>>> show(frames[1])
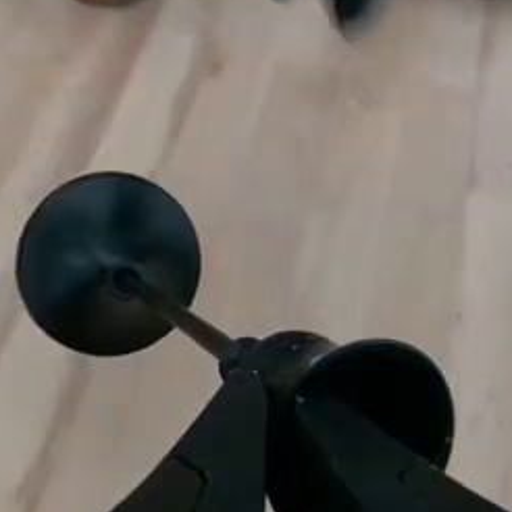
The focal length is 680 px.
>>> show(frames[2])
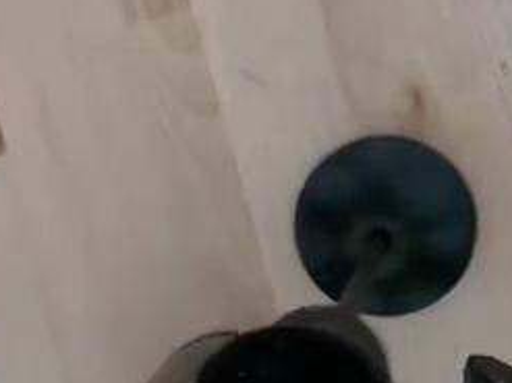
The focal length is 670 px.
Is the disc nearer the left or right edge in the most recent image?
Right.

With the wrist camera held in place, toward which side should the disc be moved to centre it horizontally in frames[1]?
Right.

